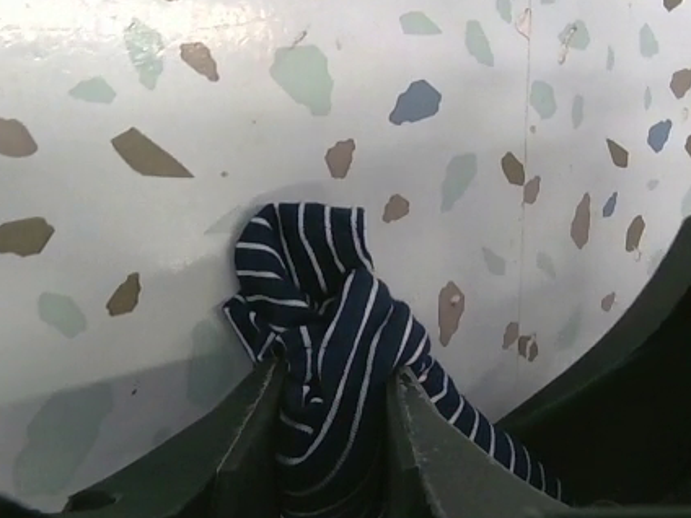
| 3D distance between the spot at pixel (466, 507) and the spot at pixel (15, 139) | 4 in |
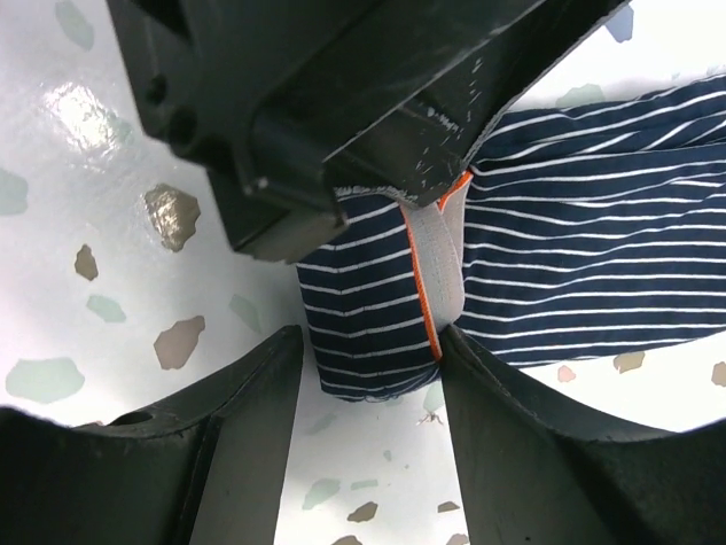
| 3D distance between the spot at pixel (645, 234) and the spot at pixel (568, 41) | 4 in |
